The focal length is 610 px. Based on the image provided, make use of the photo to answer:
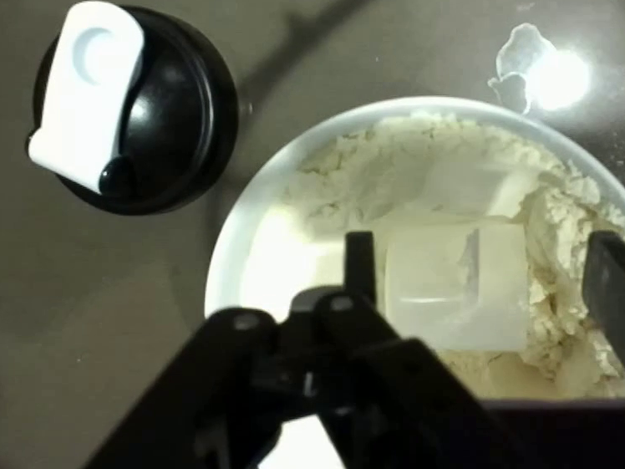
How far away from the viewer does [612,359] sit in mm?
190

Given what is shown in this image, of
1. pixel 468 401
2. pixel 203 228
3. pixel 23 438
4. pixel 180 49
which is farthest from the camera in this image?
pixel 23 438

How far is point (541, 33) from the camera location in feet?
0.794

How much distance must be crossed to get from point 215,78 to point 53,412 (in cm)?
20.5

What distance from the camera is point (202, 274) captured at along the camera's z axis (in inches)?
12.13

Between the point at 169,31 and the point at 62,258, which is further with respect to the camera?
the point at 62,258

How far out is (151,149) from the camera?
271 mm

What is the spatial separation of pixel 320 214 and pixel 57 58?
0.126m

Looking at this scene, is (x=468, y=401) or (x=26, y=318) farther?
(x=26, y=318)

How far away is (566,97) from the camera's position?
0.798 feet

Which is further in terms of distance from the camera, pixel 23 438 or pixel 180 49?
pixel 23 438

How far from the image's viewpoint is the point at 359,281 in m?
0.136

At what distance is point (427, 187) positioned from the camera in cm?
21.4

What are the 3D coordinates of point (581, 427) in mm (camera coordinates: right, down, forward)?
(40, 29, 89)

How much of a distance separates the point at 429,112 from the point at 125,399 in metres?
0.228

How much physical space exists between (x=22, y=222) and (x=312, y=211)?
0.601ft

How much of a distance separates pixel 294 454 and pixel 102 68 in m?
0.170

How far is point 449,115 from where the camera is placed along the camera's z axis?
0.199 metres

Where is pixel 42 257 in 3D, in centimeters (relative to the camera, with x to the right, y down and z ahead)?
(-13.9, 1.1, 33.4)

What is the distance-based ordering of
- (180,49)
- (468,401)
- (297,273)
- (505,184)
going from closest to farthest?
(468,401) < (505,184) < (297,273) < (180,49)

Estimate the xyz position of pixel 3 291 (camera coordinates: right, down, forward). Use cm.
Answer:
(-16.2, 3.0, 34.5)

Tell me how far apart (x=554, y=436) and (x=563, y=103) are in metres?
0.191

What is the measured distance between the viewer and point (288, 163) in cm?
21.7
